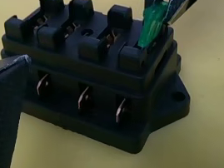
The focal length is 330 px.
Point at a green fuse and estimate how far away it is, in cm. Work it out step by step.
Location: (153, 25)
Endpoints: (146, 47), (157, 3)
Span in the image = sqrt((157 - 146)**2 + (47 - 3)**2) = 45 px
Actual span ~ 1.6 cm
Depth = focal length * actual span / span in the image = 330 * 1.6 / 45 = 11.7 cm
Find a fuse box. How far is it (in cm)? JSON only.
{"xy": [94, 70], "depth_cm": 11.9}
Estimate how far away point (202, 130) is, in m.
0.120
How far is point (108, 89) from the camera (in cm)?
11.9
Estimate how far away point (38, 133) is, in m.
0.127
